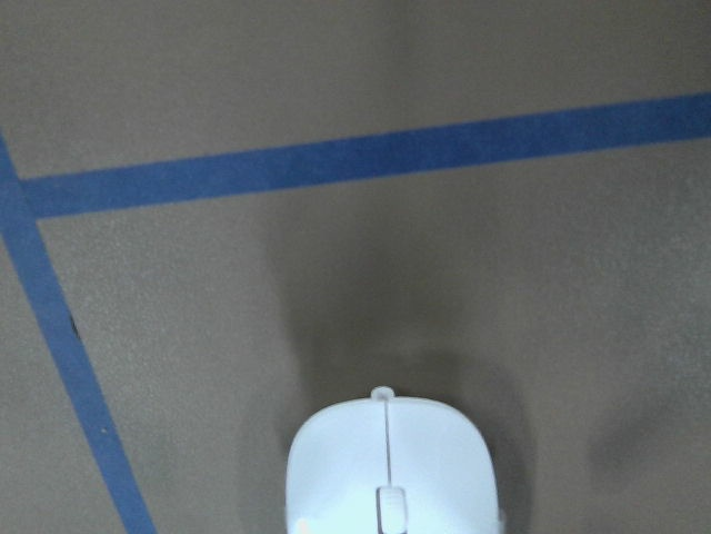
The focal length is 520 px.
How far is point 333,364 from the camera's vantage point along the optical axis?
5.88 inches

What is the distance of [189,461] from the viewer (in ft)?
0.546

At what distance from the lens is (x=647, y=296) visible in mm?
138

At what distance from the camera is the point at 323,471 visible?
0.427 feet

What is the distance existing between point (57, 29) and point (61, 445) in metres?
0.125

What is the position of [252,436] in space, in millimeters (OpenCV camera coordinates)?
(-32, 52, 162)

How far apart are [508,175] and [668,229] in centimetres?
4.5

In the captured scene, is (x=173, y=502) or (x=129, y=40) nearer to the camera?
(x=129, y=40)

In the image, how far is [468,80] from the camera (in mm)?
116

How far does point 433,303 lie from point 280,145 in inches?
2.26

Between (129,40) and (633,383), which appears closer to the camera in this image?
(129,40)

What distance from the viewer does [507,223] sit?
129 mm

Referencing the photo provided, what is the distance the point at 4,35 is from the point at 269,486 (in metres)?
0.145

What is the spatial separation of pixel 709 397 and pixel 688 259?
0.048m

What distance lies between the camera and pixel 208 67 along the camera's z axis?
116 mm

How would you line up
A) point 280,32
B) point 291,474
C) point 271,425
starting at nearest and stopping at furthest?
point 280,32 < point 291,474 < point 271,425

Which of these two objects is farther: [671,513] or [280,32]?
[671,513]

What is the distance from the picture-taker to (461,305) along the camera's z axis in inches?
5.50

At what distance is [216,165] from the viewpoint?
125mm

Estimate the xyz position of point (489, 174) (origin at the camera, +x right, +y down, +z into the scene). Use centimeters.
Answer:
(3.2, -2.3, 12.5)

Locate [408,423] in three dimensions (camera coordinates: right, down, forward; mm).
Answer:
(13, 39, 132)

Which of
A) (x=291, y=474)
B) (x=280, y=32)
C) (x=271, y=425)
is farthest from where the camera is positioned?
(x=271, y=425)

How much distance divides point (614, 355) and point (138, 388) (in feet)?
0.457
